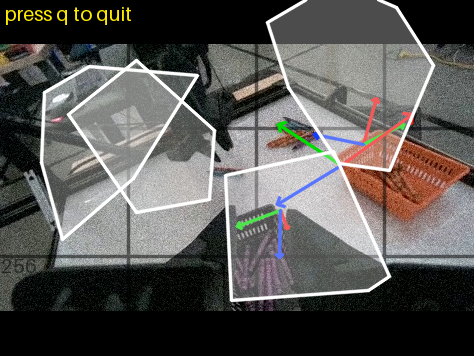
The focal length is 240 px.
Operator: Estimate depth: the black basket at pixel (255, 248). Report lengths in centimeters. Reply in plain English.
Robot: Approximately 39.4 centimeters.
